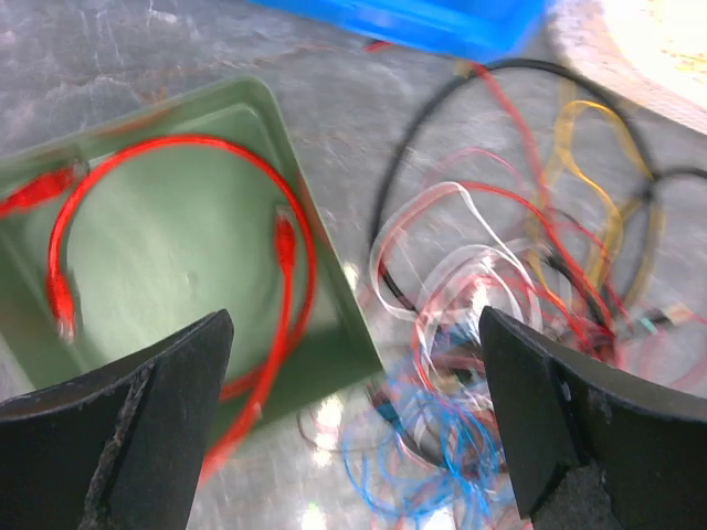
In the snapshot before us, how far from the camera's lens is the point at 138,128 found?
0.850 feet

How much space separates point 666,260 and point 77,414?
49.9 centimetres

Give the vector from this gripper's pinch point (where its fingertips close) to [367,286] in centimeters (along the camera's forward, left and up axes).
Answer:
(18.5, -0.8, 0.3)

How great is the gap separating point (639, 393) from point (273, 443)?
30.6 centimetres

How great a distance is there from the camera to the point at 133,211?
281mm

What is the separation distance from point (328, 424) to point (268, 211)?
0.573 feet

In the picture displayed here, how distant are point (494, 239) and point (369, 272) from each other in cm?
11.2

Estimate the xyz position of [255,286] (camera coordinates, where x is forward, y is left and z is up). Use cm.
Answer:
(31.0, 7.4, -1.4)

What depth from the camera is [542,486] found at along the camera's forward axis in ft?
0.32

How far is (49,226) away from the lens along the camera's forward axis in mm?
268

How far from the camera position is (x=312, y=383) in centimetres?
29.8

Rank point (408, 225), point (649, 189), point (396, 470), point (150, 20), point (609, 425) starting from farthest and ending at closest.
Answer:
point (649, 189) > point (396, 470) > point (408, 225) > point (150, 20) > point (609, 425)

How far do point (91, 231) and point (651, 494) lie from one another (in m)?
0.31

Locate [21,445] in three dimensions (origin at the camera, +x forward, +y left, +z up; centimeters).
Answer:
(5.7, 4.5, -2.4)

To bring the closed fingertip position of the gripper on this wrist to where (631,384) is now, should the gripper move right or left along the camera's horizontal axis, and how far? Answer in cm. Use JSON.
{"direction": "right", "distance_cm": 5.4}

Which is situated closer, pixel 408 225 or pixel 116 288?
pixel 116 288

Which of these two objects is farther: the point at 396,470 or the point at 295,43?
the point at 396,470

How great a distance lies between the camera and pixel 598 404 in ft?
0.25

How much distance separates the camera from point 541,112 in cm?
35.8

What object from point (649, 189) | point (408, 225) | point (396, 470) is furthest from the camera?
point (649, 189)

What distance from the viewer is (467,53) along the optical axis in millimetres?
295

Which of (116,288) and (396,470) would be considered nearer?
(116,288)

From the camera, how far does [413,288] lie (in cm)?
34.6

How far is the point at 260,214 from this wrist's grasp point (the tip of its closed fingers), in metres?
0.18

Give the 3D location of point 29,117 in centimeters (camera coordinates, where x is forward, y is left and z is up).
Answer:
(25.9, 19.9, 9.0)

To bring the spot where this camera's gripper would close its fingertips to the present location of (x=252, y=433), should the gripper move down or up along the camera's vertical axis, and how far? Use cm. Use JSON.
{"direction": "down", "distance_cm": 8.6}

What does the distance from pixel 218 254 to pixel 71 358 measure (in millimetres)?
112
